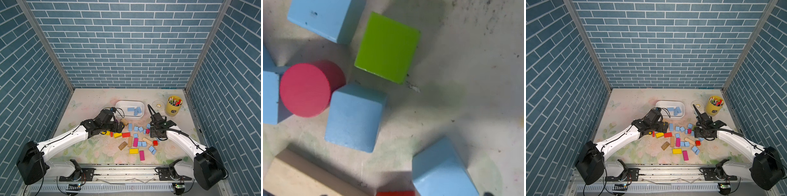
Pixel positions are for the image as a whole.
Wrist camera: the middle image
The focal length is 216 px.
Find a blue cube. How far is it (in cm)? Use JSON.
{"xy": [443, 177], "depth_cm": 13.0}
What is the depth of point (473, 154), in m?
0.158
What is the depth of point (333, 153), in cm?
16.1
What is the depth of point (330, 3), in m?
0.118
